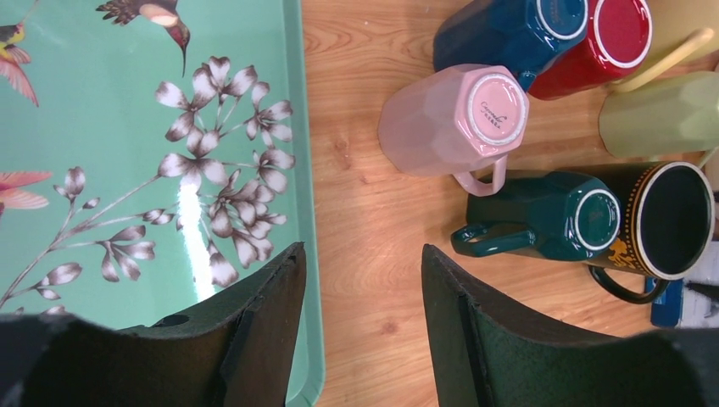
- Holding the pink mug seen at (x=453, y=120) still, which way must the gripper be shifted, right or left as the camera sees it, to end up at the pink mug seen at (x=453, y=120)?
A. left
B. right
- B.
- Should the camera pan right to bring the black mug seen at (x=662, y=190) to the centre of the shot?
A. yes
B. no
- A.
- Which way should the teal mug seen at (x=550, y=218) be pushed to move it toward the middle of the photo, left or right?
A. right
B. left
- B.
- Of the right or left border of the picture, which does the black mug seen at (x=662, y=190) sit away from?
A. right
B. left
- B.
